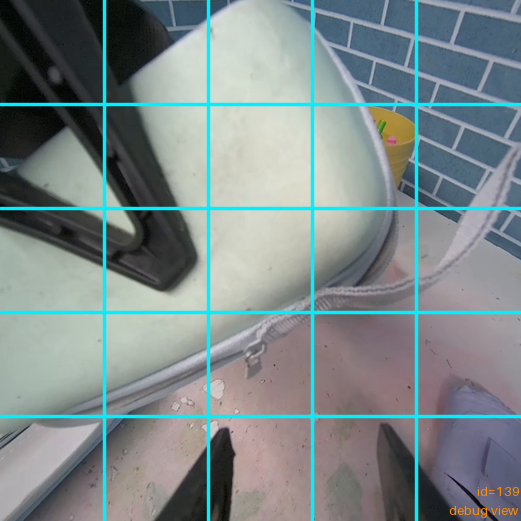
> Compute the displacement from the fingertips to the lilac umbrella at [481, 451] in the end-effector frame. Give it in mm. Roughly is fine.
Right: 152 mm, then down: 147 mm, then forward: 94 mm.
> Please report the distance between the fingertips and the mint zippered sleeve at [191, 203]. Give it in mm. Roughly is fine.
Around 76 mm.
